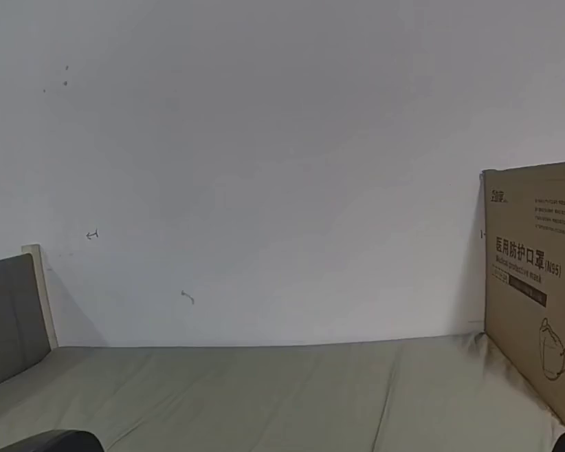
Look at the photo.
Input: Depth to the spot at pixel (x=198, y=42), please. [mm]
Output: About 1146 millimeters.
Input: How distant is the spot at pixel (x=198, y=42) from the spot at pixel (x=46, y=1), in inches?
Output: About 29.6 inches.
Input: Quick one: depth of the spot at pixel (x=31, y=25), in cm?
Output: About 123.6 centimeters.
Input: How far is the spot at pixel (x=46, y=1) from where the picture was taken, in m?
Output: About 1.220 meters.
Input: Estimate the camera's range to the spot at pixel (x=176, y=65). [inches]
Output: About 45.7 inches.
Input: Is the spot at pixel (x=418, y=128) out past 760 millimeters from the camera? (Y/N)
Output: Y.
